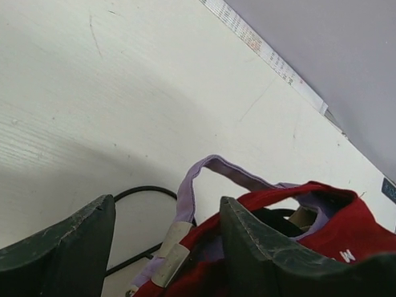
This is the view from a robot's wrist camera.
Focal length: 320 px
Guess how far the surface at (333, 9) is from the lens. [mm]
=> 380 mm
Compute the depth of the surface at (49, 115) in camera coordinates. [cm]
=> 27.2 cm
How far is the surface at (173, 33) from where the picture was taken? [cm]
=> 35.9 cm
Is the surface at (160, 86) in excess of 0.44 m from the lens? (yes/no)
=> No
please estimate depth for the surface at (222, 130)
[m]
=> 0.404 m
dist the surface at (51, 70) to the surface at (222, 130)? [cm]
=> 21.2 cm
